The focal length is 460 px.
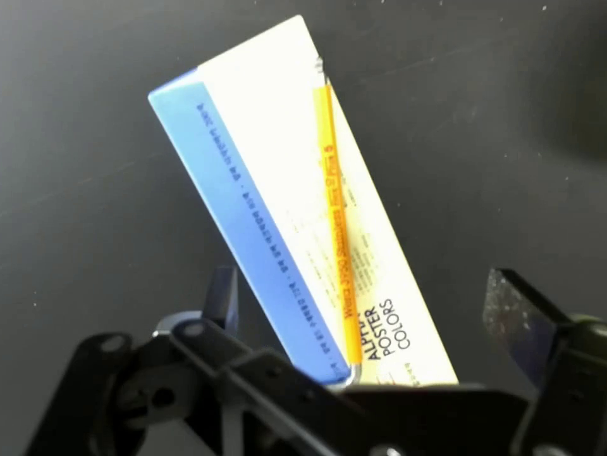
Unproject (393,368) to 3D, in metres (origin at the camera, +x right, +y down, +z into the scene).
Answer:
(0.046, 0.072, 0.239)

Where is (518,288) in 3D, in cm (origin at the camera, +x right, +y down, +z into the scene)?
(6.5, 1.8, 14.4)

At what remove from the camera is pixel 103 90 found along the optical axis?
9.10 inches

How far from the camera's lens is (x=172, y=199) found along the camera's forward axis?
0.251 metres

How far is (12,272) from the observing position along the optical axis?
0.833 feet

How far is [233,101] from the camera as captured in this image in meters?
0.194

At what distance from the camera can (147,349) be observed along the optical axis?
4.46 inches

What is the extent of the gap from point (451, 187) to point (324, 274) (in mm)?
93

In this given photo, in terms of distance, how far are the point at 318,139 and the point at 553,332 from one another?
0.384 feet

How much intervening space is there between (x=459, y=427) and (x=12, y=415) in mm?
295

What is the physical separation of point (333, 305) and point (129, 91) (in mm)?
149

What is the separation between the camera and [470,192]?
0.869ft

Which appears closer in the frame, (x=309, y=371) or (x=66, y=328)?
(x=309, y=371)

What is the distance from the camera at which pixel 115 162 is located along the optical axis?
24.2cm

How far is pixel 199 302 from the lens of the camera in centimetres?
26.9

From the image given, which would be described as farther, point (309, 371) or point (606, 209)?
point (606, 209)

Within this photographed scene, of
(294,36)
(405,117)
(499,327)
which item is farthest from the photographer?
(405,117)

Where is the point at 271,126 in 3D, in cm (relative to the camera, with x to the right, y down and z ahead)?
(-1.4, -4.3, 19.9)

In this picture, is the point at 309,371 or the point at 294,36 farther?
the point at 309,371

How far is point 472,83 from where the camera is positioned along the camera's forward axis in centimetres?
24.9

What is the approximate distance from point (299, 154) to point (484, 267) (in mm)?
141

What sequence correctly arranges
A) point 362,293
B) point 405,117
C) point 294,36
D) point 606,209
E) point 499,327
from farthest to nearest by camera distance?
point 606,209 → point 405,117 → point 362,293 → point 294,36 → point 499,327
